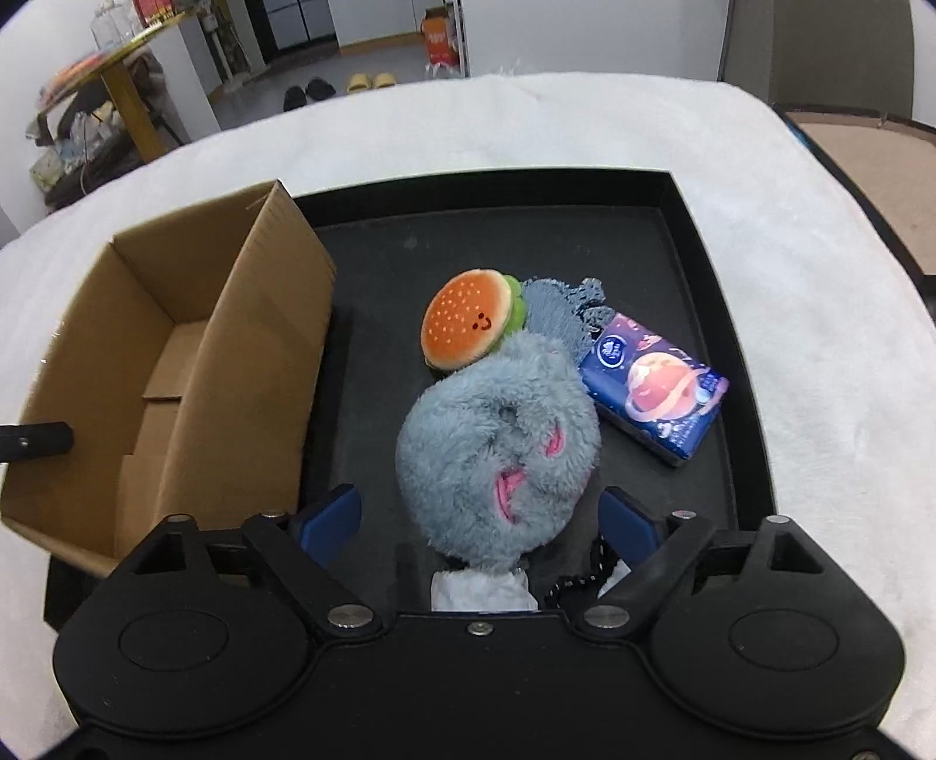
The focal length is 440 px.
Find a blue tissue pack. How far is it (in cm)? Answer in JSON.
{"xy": [655, 391], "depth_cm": 19.7}
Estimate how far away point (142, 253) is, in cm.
21.5
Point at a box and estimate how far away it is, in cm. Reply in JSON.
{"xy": [175, 373], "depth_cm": 24.7}
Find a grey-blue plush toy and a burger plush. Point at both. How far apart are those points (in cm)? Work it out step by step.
Grey-blue plush toy: at (498, 456), depth ≈ 14.1 cm
Burger plush: at (468, 319), depth ≈ 21.1 cm
Gap across the image ≈ 5.6 cm
Depth gap = 21.1 − 14.1 = 7.0 cm
Distance = √(gap across the image² + depth gap²) = √(5.6² + 7.0²) = 9.0 cm
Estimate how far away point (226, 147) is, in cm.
49.5
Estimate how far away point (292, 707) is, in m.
0.037
